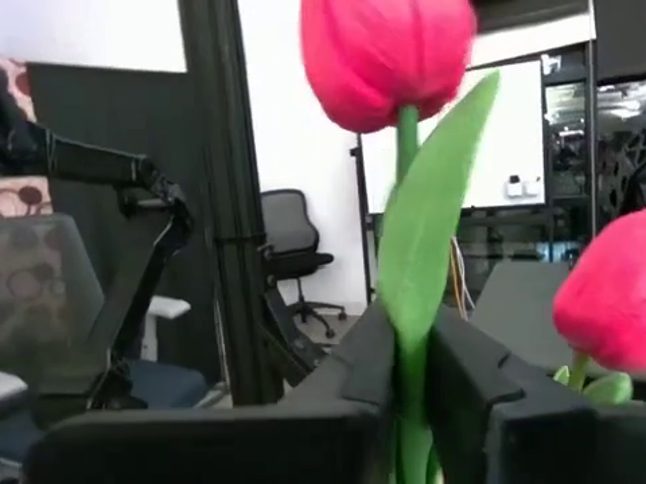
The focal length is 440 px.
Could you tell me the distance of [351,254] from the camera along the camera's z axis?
11.138ft

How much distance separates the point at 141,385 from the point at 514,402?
1.760 m

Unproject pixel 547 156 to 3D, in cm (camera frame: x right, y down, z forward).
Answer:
(147.8, -56.6, 272.4)

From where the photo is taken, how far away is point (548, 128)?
270.9 centimetres

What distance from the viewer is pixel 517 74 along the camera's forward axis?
2.711m

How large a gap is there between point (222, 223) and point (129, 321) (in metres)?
0.301

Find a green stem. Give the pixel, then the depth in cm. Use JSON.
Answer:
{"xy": [407, 402], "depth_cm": 8.7}

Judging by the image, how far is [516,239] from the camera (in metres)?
3.117

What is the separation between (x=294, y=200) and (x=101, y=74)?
1.675 meters

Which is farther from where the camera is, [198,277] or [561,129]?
[561,129]

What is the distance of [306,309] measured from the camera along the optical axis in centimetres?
356.8

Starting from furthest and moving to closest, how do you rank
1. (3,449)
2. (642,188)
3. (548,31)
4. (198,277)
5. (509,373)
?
(548,31)
(198,277)
(3,449)
(642,188)
(509,373)

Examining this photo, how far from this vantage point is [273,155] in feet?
11.269

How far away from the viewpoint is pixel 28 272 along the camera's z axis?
181.0cm

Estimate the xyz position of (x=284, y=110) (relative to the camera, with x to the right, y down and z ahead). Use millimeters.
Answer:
(-278, -985, 3322)

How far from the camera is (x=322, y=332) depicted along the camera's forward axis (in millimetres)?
3206

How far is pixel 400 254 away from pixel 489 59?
3272 millimetres

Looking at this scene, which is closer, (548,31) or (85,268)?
(85,268)
